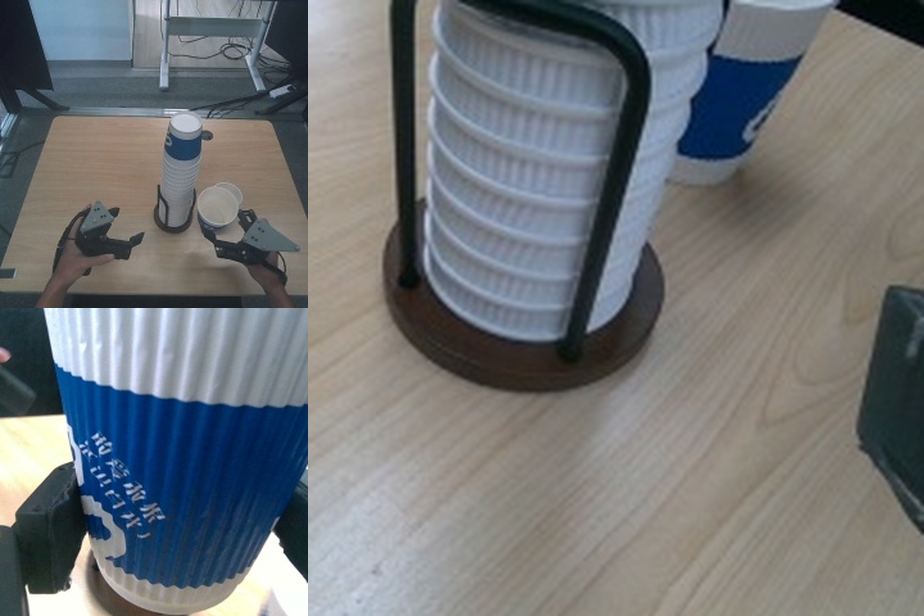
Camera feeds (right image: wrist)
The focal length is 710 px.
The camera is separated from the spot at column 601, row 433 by 23.9cm.
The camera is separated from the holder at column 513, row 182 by 19.7cm.
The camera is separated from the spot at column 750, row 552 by 22.3cm.
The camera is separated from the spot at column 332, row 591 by 18.2cm.
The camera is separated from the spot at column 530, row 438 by 23.0cm.
